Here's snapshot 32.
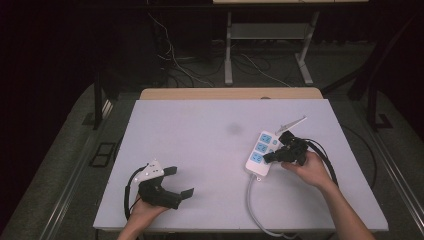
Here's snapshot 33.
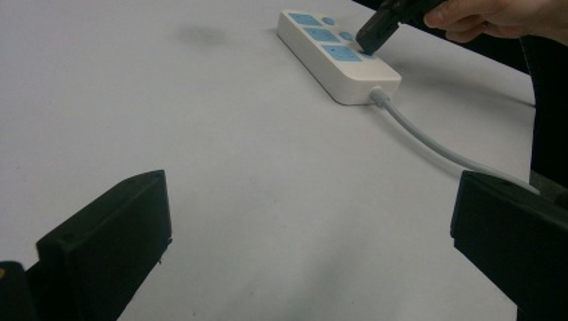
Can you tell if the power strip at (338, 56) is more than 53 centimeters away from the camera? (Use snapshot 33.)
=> no
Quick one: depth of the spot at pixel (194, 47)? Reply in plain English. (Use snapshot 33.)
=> I'd say 29.7 centimeters.
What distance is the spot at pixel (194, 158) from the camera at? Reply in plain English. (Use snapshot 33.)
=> The camera is 19.1 centimeters from the spot at pixel (194, 158).
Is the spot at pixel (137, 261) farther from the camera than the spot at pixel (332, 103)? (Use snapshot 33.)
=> no
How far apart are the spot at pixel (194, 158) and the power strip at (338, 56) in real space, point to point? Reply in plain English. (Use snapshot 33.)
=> My estimate is 17.9 centimeters.
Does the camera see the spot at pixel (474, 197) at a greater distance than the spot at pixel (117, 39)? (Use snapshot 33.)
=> no
